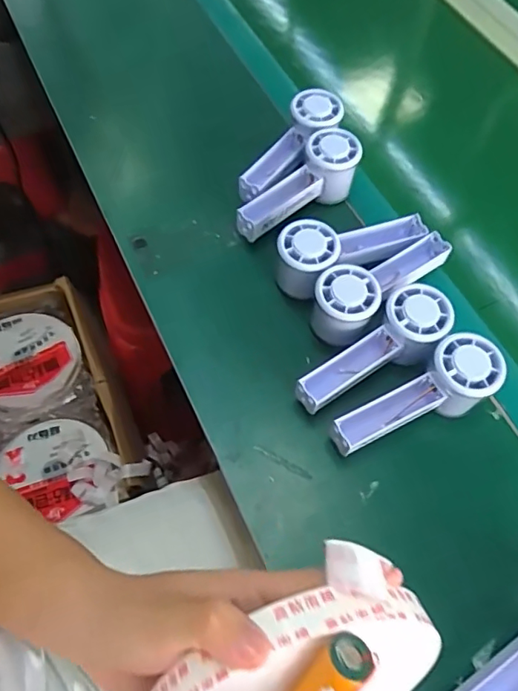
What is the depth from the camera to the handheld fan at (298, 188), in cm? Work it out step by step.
Edges: (249, 243), (355, 136)
Physical size parallel to the image plane ≈ 15.7 cm
Size in pixels = sqrt((355 - 249)^2 + (243 - 136)^2) = 151 px
Focal length ≈ 530 px
Depth = focal length * physical size / size in pixels = 530 * 15.7 / 151 = 55.1 cm
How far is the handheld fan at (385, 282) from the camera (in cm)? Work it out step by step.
Edges: (315, 337), (436, 232)
Physical size parallel to the image plane ≈ 15.2 cm
Size in pixels = sqrt((436 - 315)^2 + (337 - 232)^2) = 160 px
Depth = focal length * physical size / size in pixels = 530 * 15.2 / 160 = 50.4 cm
